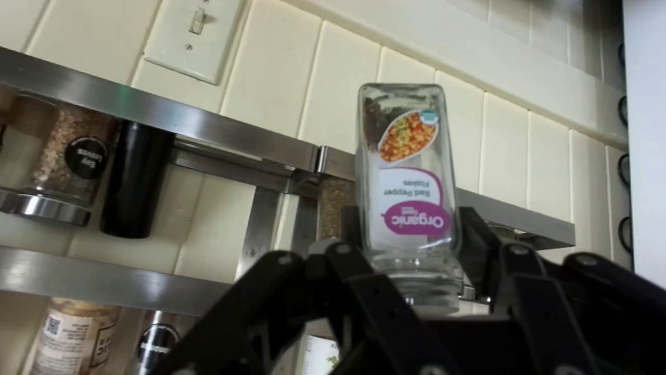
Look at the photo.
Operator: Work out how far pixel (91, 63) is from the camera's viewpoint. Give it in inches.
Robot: 13.7 in
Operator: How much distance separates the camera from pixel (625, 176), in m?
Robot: 0.593 m
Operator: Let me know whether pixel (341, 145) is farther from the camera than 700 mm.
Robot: no
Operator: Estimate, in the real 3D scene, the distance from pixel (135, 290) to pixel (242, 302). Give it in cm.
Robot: 18.8 cm
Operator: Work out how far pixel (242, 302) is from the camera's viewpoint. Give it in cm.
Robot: 9.8 cm
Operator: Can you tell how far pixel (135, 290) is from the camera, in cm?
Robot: 24.8 cm
